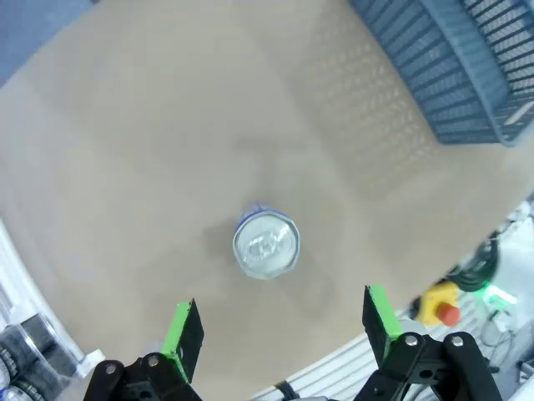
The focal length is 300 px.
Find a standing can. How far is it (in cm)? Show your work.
Position in the image: (267, 245)
Edges: (257, 278), (274, 210)
Span in the image = sqrt((274 - 257)^2 + (278 - 210)^2) = 70 px
Actual span ≈ 5.4 cm
Depth = focal length * actual span / span in the image = 300 * 5.4 / 70 = 23.1 cm
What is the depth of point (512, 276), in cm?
45.8
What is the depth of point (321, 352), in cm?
37.5
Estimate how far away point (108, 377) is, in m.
0.082
